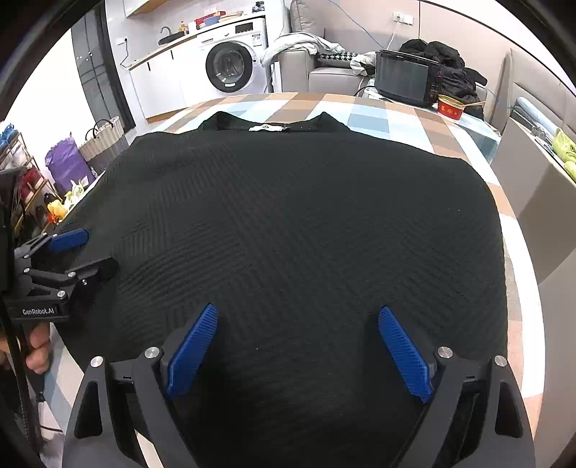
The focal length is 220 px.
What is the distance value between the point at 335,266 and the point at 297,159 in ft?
0.415

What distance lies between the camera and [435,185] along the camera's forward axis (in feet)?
0.582

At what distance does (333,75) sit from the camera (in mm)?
1136

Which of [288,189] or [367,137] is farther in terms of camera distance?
[367,137]

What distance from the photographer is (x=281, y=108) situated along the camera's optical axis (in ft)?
1.174

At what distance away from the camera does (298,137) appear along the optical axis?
242 millimetres

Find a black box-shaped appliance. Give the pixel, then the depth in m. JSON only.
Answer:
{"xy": [403, 77], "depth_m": 0.600}

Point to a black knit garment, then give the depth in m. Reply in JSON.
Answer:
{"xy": [306, 215], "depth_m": 0.164}

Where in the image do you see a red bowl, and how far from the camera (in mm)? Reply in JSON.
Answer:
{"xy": [449, 107], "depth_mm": 584}

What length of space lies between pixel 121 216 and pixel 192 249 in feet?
0.396

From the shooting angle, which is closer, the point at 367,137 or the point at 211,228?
the point at 211,228

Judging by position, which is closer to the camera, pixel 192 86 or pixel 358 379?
pixel 358 379

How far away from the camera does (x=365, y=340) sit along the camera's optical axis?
0.108 m

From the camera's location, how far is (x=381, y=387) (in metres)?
0.092

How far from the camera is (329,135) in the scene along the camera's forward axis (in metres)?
0.240

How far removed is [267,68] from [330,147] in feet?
5.837

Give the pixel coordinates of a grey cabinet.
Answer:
[540,187]

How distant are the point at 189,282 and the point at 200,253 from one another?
0.023 metres

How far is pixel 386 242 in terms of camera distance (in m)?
0.145

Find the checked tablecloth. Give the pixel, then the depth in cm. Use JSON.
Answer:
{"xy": [378, 115], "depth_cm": 32.3}

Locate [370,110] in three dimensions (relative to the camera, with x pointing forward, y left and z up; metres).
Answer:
(0.338, -0.135, 0.254)

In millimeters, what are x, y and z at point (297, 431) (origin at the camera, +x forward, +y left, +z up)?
(82, 0, -92)
